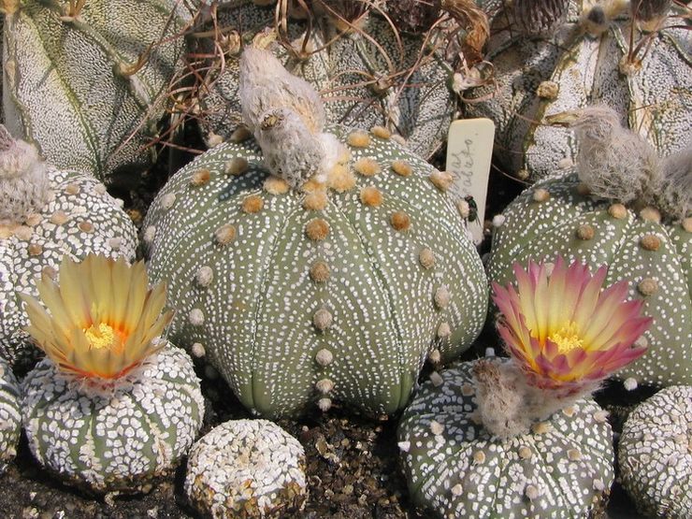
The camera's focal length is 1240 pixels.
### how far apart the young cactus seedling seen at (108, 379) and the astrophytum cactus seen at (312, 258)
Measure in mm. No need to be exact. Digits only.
68

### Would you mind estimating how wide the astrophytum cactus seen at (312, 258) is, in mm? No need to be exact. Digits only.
91

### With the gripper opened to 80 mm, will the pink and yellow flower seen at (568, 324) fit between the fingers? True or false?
true

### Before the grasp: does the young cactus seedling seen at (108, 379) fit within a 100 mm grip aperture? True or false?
true

